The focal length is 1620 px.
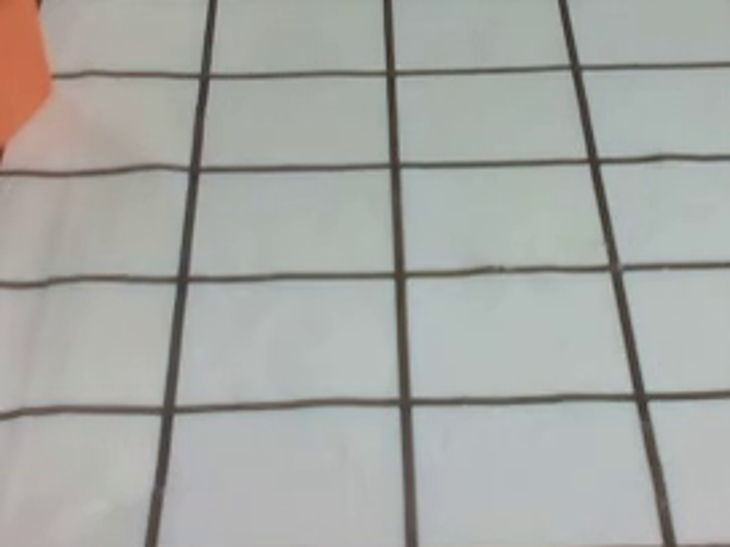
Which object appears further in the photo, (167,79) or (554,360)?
(167,79)

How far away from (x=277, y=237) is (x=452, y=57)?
0.225ft

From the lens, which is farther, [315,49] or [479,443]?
[315,49]

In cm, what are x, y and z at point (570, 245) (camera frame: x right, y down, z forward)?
(4.0, -0.6, 31.7)

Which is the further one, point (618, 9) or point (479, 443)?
point (618, 9)

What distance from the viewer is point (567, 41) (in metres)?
0.363

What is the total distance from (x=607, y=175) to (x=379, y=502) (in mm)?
96

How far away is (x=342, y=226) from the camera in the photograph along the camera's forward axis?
1.052 feet

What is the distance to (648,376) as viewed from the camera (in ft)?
0.959

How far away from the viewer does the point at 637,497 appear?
27.3 centimetres

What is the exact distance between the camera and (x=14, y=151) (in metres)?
0.337

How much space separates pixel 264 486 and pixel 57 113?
0.110 metres

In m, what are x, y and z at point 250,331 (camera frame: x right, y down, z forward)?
(-0.021, 0.011, 0.300)

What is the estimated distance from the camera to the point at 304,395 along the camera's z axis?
0.289 m

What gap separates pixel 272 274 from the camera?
1.020 feet

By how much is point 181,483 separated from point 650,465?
80 millimetres

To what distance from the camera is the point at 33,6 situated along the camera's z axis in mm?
336

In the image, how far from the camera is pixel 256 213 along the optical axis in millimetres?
323

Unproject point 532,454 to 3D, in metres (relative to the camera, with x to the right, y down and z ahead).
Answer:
(0.029, 0.031, 0.280)

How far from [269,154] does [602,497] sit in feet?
0.351

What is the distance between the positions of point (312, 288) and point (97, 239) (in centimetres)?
4.4
